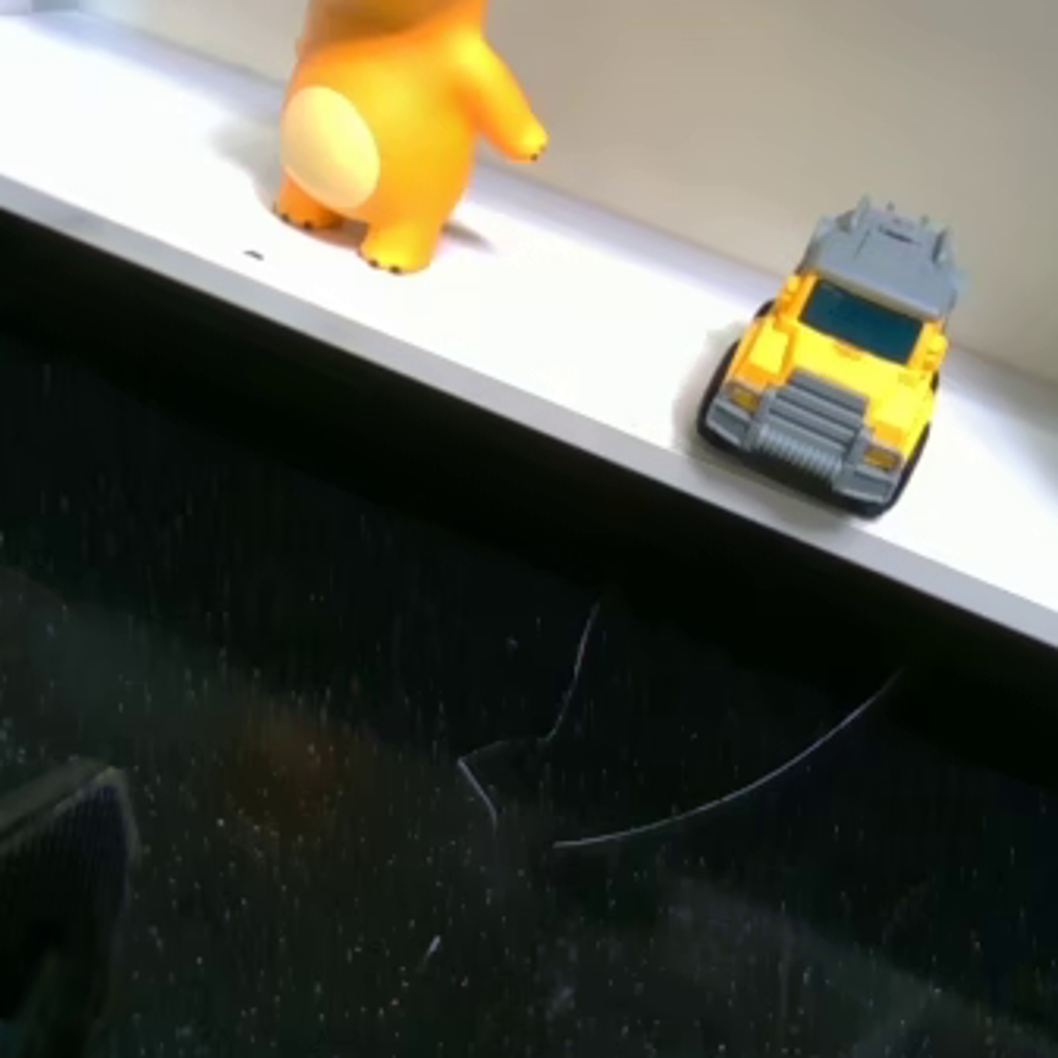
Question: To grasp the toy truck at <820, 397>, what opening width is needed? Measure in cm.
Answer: 5

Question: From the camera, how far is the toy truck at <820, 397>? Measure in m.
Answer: 0.28

